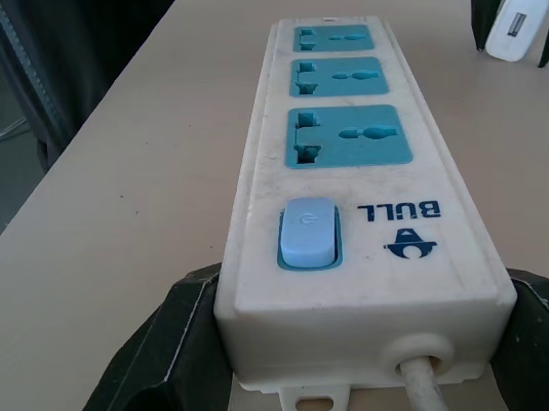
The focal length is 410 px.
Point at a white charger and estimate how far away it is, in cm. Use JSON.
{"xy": [525, 7], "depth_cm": 20.6}
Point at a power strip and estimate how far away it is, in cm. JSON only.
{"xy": [363, 266], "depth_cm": 7.5}
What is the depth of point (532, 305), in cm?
7.1
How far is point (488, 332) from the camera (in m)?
0.075
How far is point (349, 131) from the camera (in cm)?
11.2
